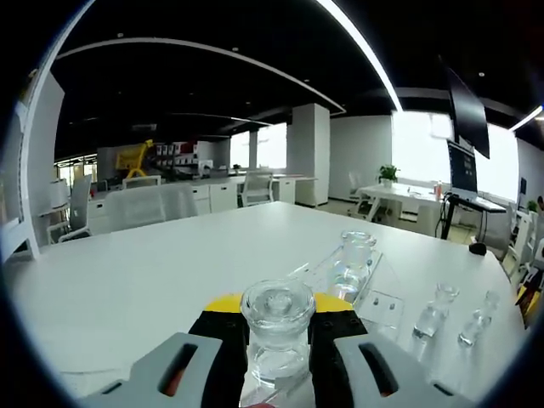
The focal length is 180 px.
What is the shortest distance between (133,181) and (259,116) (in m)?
4.332

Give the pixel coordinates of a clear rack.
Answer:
(374, 299)

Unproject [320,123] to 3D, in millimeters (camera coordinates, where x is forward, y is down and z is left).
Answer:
(3919, -1989, -1019)

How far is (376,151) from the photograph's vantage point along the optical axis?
158.62 inches

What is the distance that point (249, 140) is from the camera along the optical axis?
5.302 meters

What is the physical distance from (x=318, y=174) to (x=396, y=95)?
2595 mm

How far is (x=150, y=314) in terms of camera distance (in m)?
0.196

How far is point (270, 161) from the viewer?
5214 mm

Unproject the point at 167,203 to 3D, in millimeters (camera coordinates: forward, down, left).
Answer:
(722, -13, 514)

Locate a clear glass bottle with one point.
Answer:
[278,333]

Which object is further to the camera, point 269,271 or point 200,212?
point 200,212

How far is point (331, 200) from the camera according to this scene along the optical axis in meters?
5.065

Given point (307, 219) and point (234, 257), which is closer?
point (234, 257)

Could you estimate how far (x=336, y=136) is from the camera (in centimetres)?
473.7

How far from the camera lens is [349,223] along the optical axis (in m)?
0.694

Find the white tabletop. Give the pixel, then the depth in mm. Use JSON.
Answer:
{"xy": [153, 263], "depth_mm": 346}

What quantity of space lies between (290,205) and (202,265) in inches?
27.59

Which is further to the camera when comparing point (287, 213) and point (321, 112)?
point (321, 112)

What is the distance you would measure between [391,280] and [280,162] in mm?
4906

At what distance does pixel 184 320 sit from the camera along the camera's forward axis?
0.678 ft
